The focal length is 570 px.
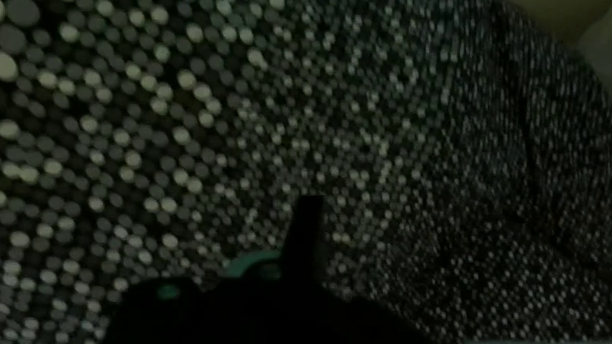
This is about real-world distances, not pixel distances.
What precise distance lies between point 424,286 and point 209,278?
20.6cm

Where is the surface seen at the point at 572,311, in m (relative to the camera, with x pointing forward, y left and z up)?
(0.498, -0.242, -0.127)

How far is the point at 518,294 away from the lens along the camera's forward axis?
19.95 inches

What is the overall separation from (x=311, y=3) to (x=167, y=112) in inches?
6.32

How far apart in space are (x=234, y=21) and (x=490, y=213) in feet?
1.013

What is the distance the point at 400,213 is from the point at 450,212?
0.173 ft

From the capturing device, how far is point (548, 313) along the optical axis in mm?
498

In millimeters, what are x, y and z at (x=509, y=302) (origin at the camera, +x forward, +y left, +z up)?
(507, -186, -119)

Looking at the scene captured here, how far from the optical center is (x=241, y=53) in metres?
0.496

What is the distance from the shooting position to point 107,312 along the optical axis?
547 mm

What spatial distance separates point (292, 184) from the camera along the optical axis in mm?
528

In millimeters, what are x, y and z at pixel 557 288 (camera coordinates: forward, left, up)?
(507, -231, -108)

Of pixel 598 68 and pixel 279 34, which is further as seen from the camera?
pixel 598 68

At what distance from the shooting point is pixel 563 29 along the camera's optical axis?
46.47 inches

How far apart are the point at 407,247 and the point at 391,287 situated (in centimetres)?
4.4

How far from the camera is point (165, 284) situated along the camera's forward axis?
0.110 metres

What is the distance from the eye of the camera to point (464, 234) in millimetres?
556

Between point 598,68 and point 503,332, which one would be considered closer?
point 503,332

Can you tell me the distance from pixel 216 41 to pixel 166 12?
0.146ft

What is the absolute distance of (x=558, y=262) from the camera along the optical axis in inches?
20.75
